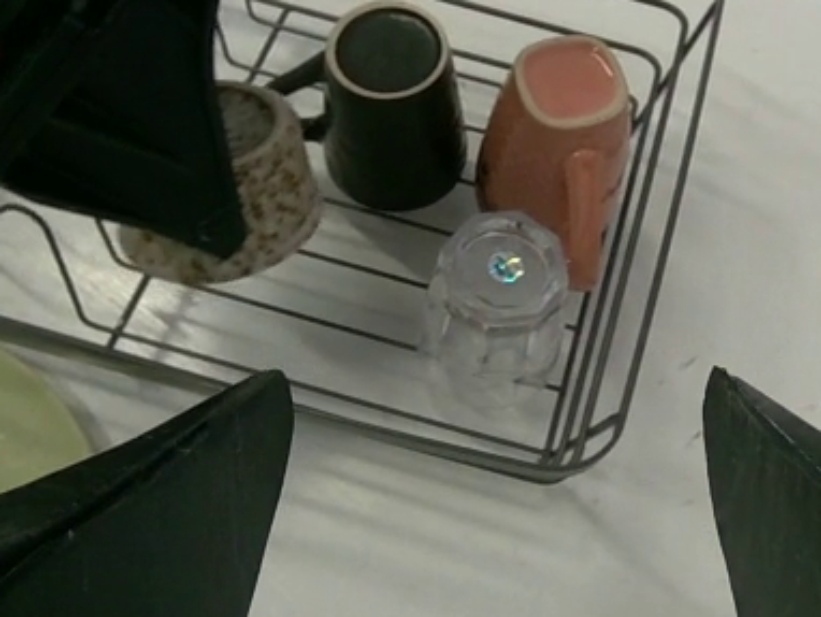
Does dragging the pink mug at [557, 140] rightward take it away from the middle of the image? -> yes
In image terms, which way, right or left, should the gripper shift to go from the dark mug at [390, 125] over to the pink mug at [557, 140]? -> right
